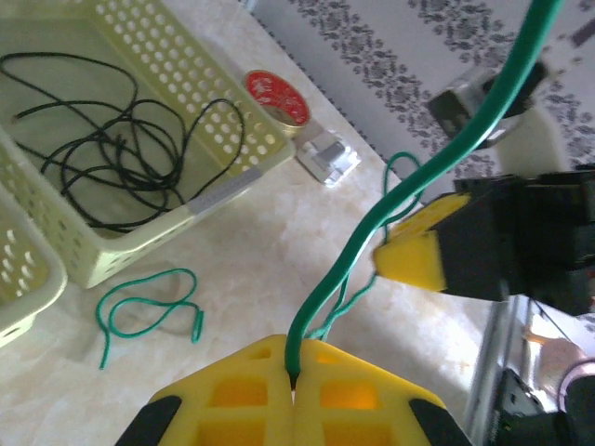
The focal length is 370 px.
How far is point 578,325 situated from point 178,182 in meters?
0.687

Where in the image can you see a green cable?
[409, 190]

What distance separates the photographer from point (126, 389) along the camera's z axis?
0.790 feet

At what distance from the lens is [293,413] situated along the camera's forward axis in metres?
0.060

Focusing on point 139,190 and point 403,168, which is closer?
point 139,190

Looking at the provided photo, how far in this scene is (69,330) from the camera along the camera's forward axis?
0.240 m

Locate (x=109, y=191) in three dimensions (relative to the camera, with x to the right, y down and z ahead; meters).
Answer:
(-0.153, -0.029, 0.305)

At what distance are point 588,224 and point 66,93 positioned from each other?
40.2 centimetres

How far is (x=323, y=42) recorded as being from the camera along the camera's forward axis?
0.667 metres

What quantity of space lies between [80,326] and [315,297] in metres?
0.231

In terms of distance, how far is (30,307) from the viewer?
0.540 ft

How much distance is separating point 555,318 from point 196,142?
26.06 inches

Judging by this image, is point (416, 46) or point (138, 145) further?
point (416, 46)

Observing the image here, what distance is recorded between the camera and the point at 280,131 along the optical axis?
1.135 ft

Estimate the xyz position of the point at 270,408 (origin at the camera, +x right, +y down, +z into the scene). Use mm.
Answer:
(-4, 31, 61)

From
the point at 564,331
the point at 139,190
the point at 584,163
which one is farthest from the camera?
the point at 564,331

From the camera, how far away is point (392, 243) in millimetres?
205

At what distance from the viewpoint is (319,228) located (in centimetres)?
43.4
